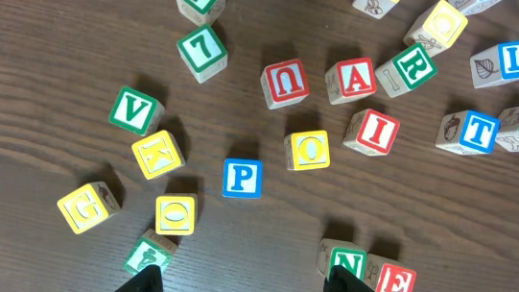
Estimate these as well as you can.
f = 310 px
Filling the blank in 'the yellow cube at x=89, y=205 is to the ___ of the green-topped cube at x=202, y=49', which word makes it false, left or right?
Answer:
Right.
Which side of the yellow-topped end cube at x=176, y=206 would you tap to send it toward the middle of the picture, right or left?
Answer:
Left.
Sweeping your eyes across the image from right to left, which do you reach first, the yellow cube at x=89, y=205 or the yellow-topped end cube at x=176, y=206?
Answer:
The yellow-topped end cube.
